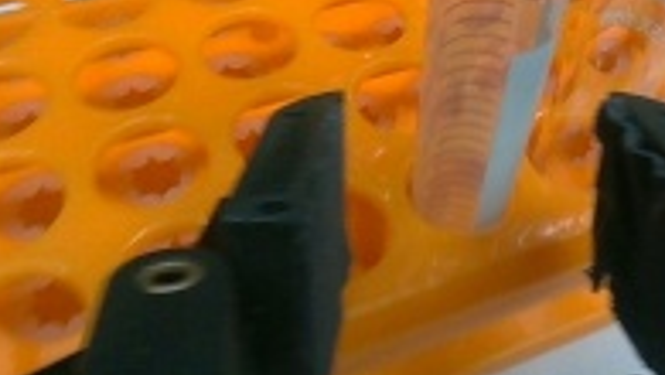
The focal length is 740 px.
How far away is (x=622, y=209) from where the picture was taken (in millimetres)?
87

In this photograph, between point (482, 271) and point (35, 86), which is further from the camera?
point (35, 86)

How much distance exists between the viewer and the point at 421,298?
109 mm

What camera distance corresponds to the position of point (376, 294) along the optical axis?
10.9 cm

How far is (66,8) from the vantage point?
0.15 metres

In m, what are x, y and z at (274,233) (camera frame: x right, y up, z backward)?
(-0.005, -0.004, -0.073)

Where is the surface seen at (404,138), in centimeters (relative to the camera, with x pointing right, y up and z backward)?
(1.3, 0.9, -12.7)

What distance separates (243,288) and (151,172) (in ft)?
0.19

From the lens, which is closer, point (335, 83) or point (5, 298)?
point (5, 298)

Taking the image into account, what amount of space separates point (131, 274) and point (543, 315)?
0.284 ft

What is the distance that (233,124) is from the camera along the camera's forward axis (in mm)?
130

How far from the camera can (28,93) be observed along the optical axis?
0.444 feet

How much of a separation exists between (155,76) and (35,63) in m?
0.02

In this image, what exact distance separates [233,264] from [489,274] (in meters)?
0.05

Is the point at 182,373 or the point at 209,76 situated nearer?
the point at 182,373

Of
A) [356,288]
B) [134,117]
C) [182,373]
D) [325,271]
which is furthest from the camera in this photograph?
[134,117]

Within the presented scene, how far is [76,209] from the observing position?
119 millimetres

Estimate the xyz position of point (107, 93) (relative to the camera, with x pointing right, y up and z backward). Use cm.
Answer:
(-4.0, 1.7, -13.7)

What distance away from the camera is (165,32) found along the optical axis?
144mm

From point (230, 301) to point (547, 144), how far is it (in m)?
0.07

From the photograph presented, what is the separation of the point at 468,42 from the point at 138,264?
0.04 m

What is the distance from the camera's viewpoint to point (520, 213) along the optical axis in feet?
0.39

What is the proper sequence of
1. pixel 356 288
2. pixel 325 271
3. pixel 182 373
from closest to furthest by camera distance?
pixel 182 373 < pixel 325 271 < pixel 356 288
